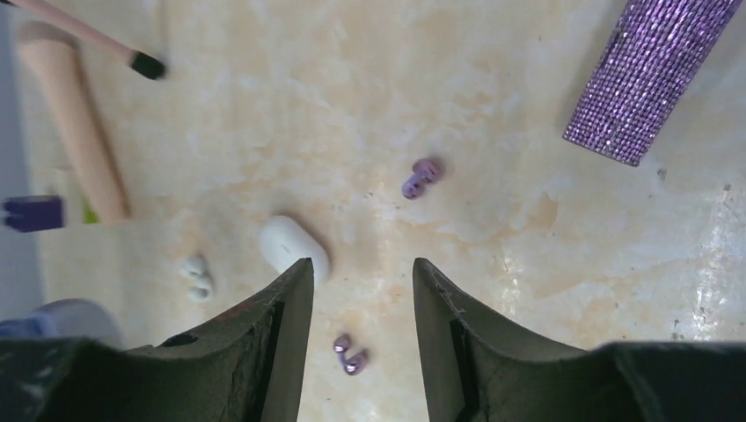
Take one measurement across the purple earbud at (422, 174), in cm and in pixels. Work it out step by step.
Physical span ≈ 2.7 cm
Edges: (403, 194), (434, 163)
Span in the image = √((434 − 403)² + (194 − 163)²) = 44 px
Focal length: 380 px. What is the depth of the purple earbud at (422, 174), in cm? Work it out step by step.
Depth = focal length × physical span ÷ span in the image = 380 × 2.7 ÷ 44 = 23.3 cm
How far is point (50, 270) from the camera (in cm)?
54.4
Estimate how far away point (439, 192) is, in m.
0.24
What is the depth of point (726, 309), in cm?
18.2
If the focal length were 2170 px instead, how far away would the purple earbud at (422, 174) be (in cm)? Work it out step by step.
Depth = focal length × physical span ÷ span in the image = 2170 × 2.7 ÷ 44 = 133.2 cm
